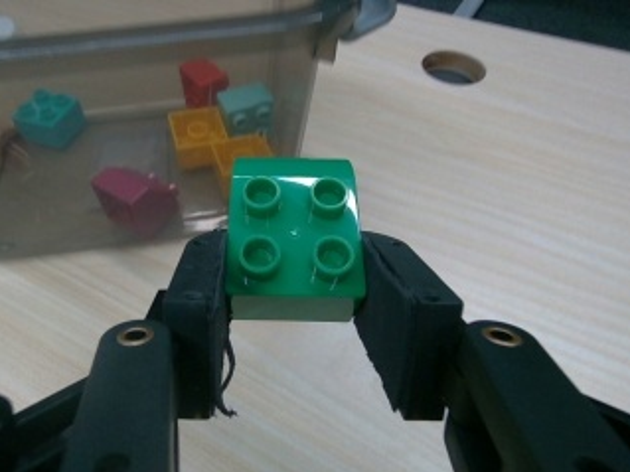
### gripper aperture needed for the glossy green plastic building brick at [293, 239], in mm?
31

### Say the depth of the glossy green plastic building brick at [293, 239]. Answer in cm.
10.0

